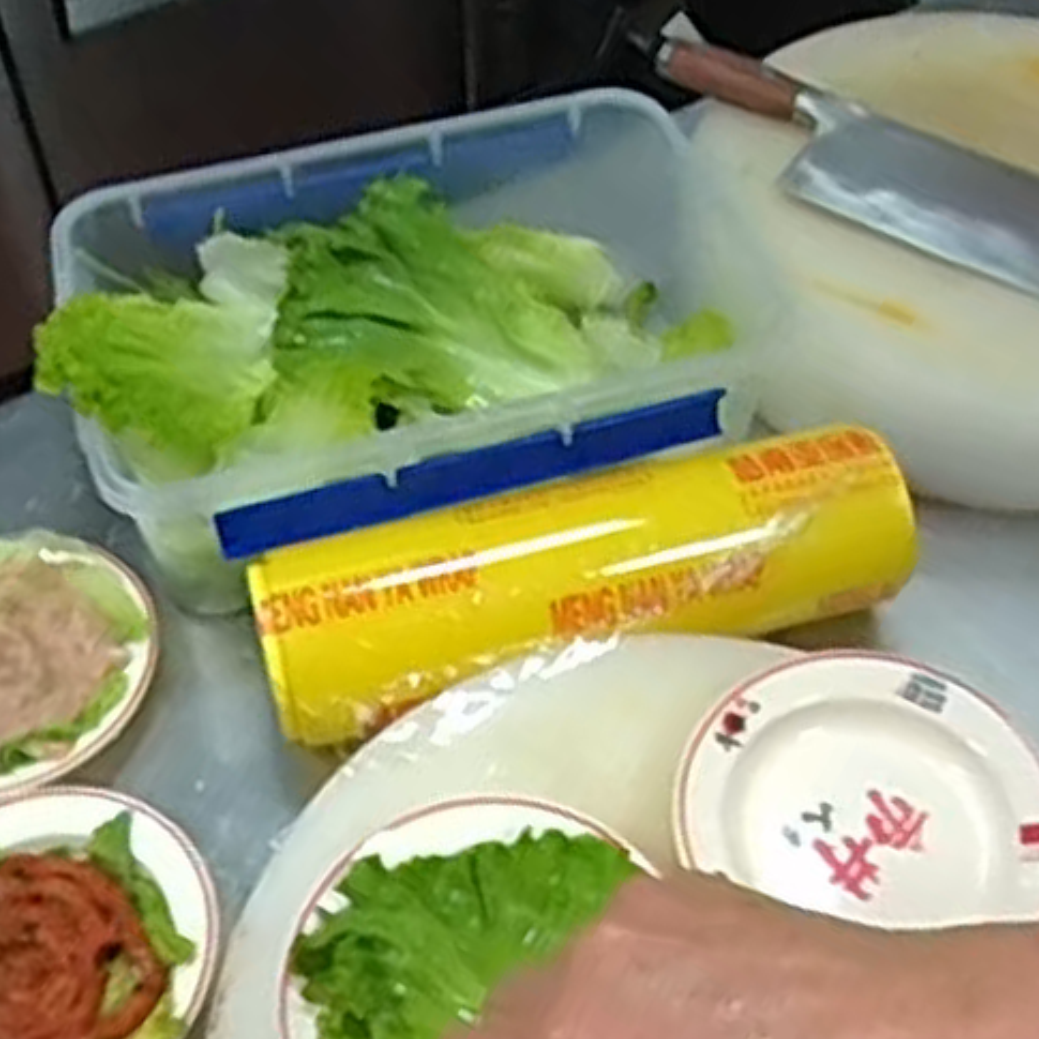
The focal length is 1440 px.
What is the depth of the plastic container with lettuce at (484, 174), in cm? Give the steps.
Edges: (80, 456), (744, 220)
Real size ≈ 41.7 cm
Apparent size = √((744 − 80)² + (456 − 220)²) = 705 px
Depth = focal length × real size ÷ apparent size = 1440 × 41.7 ÷ 705 = 85.2 cm
